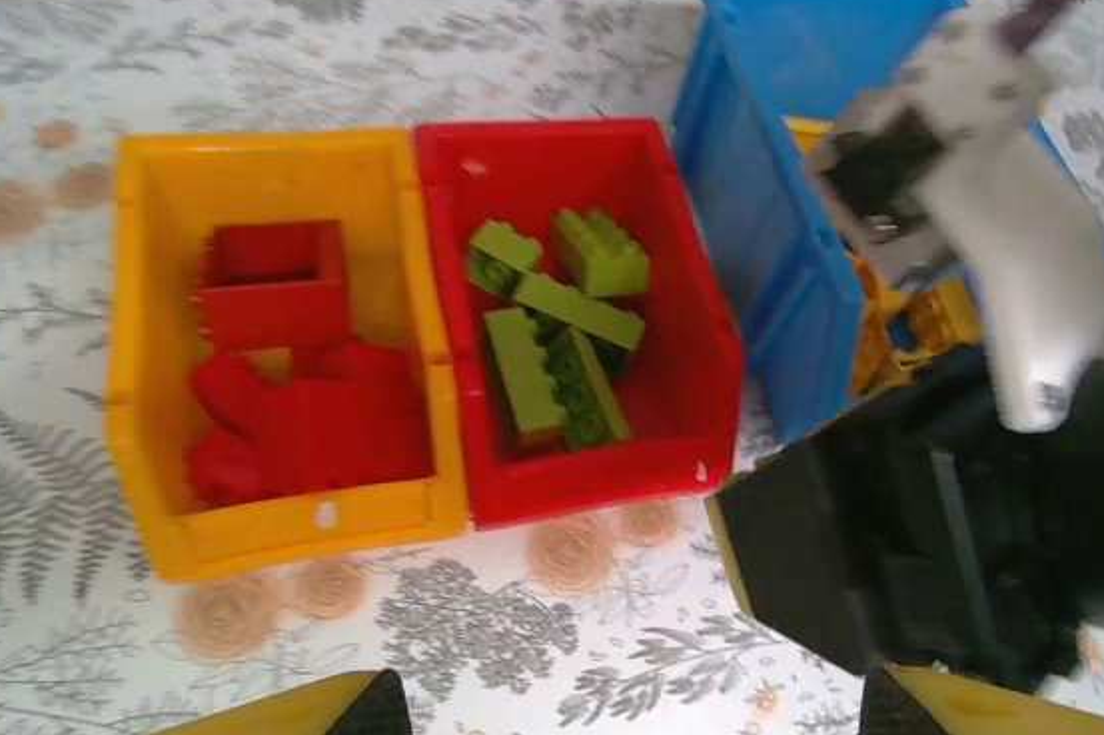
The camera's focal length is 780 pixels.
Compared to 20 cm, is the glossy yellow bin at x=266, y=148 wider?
no
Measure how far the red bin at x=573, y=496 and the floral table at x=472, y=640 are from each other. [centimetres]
roughly 7.6 cm
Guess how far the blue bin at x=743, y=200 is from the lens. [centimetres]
Depth: 39.0 cm.
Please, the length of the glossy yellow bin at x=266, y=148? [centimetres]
around 18.2 cm
